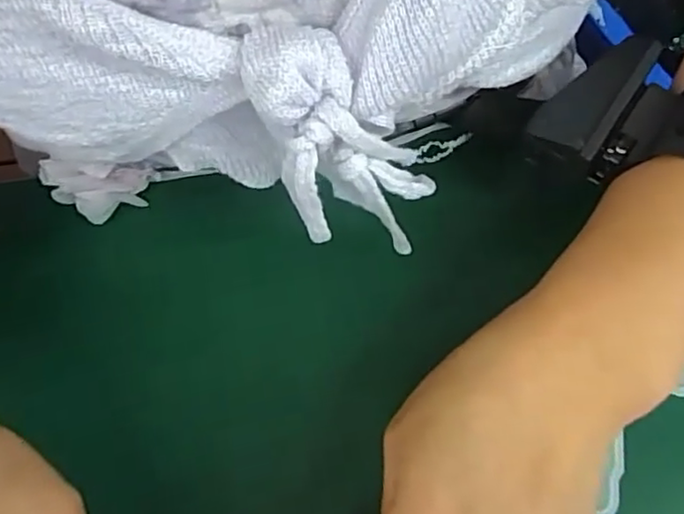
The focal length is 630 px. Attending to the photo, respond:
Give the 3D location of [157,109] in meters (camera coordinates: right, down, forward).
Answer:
(-0.052, -0.043, 0.182)

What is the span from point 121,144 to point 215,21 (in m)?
0.06

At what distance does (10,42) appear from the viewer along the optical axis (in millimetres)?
163

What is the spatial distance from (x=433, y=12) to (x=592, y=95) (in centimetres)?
10.7

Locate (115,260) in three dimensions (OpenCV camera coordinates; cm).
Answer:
(-10.4, 0.0, 31.0)

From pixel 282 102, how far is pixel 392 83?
29 millimetres

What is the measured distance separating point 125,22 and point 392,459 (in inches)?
5.89

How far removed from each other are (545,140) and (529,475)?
0.11 metres

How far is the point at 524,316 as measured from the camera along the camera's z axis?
0.665 ft

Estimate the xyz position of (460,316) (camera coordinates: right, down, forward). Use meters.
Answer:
(0.050, 0.024, 0.268)

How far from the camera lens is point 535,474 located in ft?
0.63

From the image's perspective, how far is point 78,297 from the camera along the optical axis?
310 millimetres

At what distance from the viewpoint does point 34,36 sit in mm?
159

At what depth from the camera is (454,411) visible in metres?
0.20

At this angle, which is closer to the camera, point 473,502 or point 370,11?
point 370,11

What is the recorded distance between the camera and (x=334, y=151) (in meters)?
0.18

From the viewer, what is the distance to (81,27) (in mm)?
151

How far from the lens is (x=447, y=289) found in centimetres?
27.3

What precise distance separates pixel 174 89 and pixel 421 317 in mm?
147
